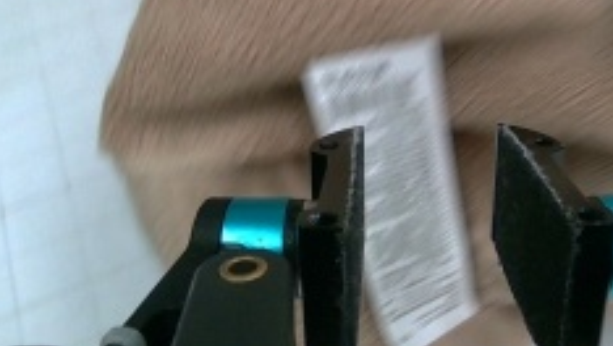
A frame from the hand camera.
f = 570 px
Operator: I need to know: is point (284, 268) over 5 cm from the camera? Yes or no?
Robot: yes
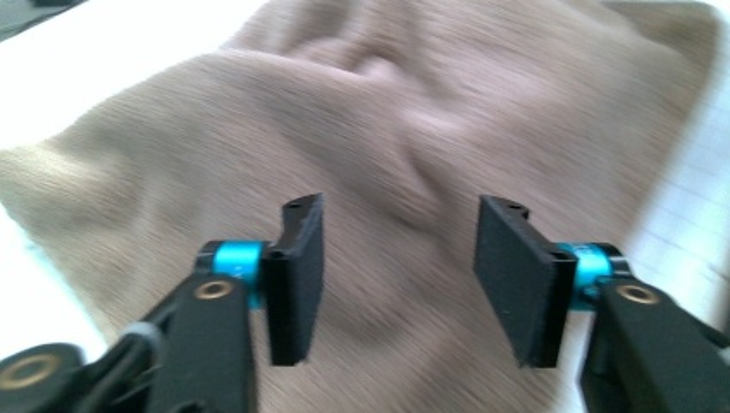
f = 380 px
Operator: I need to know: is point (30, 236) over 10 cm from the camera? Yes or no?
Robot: yes
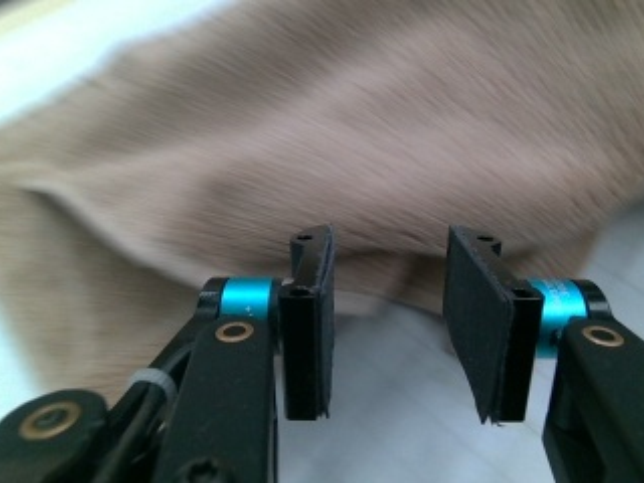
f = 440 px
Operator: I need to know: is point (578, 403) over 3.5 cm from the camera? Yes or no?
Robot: yes
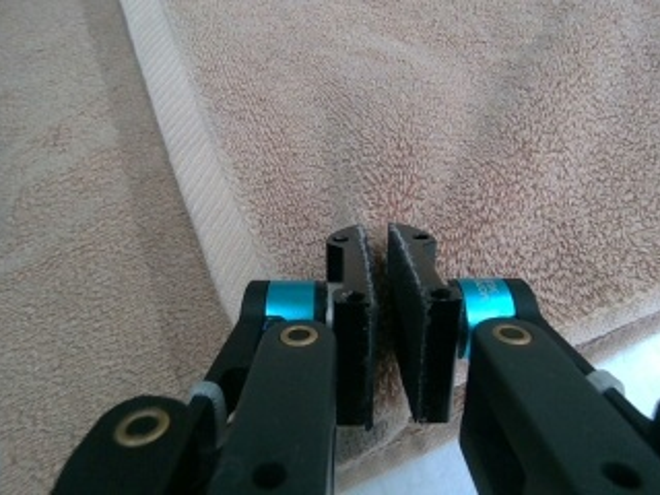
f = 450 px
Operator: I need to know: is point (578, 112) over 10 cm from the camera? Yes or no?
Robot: yes
